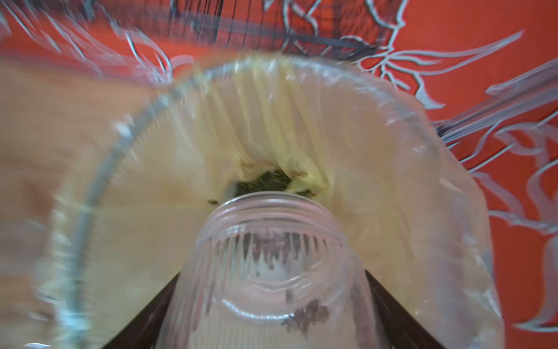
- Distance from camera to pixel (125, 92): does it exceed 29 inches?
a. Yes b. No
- b.
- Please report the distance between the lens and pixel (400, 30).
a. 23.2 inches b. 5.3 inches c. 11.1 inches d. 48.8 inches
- c.
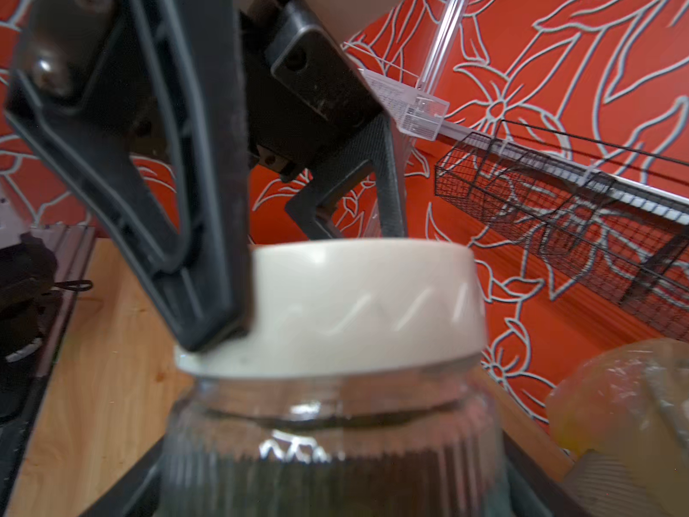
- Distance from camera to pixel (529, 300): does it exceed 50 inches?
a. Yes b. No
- b.
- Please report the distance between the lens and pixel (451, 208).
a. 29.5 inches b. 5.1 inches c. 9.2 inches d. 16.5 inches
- a.
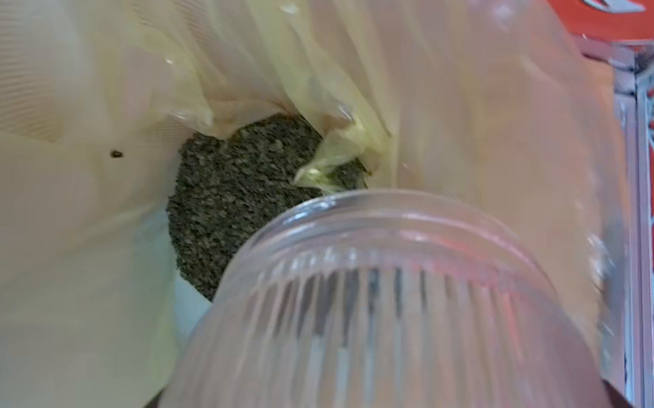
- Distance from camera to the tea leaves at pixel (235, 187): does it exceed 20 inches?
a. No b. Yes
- a.
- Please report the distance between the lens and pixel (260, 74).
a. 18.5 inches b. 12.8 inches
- b.
